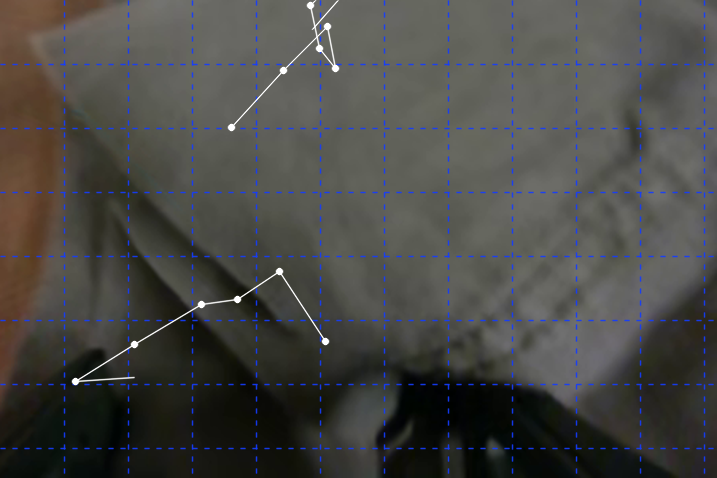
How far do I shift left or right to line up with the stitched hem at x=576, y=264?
I'd say 6.2 cm to the right.
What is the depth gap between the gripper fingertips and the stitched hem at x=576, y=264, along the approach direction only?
I'd say 2.1 cm.
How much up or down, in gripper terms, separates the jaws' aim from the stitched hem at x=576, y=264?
Around 1.0 cm up, I think.
